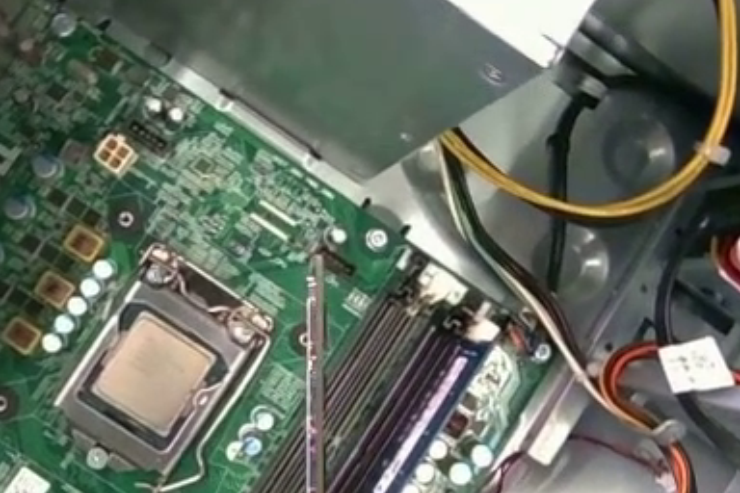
Query: Work out how far the processor socket near [182, 345] is from the camera's viewpoint.
Result: about 25.7 cm
Query: I'd like to know the width of the processor socket near [182, 345].
Result: about 4.7 cm
Query: Measure the processor socket near [182, 345] for me, longest side.
Result: about 6.7 cm
Query: The processor socket near [182, 345] and the motherboard near [14, 424]: distance?
Result: about 6.3 cm
